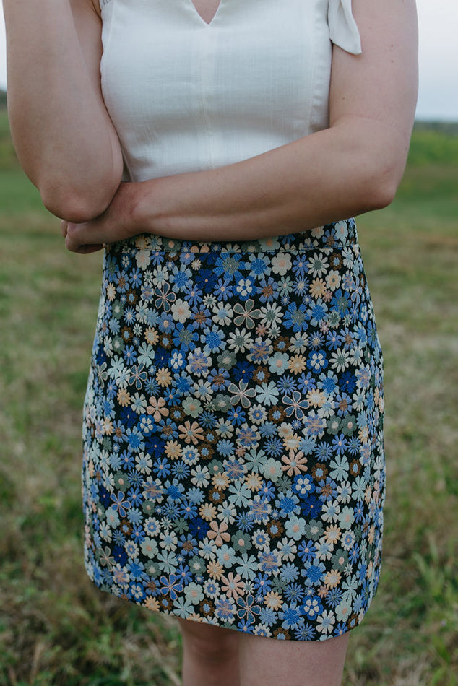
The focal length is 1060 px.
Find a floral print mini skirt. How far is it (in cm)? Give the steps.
Pixel: (238, 433)
Edge pixels: (227, 242), (247, 632)
Size in pixels = √((247 − 227)² + (632 − 242)²) = 391 px
True size ≈ 43.0 cm
Depth = focal length × true size ÷ size in pixels = 1060 × 43.0 ÷ 391 = 116.6 cm
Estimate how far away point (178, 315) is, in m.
1.15
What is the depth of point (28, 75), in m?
1.09
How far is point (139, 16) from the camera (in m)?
1.15
